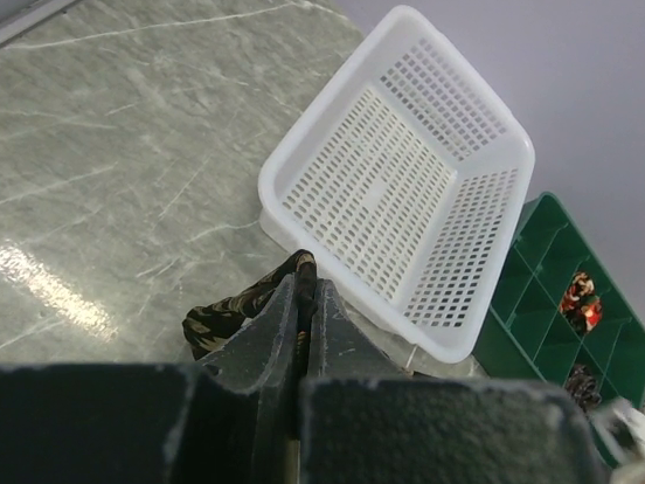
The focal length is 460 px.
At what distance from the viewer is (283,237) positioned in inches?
18.09

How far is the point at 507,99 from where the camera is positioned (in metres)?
0.60

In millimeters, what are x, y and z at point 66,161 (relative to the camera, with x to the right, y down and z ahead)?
(-222, -70, 396)

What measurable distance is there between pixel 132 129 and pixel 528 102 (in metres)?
0.48

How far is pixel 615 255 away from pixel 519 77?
330 mm

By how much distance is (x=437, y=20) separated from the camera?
1.864 ft

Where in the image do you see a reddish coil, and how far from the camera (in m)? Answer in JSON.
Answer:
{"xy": [578, 297], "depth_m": 0.613}

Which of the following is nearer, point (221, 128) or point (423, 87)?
point (221, 128)

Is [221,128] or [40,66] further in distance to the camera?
[221,128]

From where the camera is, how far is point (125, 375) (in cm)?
3.5

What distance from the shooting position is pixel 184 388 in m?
0.04

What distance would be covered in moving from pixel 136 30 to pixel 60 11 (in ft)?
0.22

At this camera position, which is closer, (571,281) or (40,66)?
(40,66)

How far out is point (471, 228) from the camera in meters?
0.56

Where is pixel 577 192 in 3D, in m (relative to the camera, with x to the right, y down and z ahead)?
(0.367, -0.072, 0.645)

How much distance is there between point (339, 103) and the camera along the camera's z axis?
0.52 metres

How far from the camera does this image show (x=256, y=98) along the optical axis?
0.51 meters

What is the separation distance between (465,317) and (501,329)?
0.243 ft
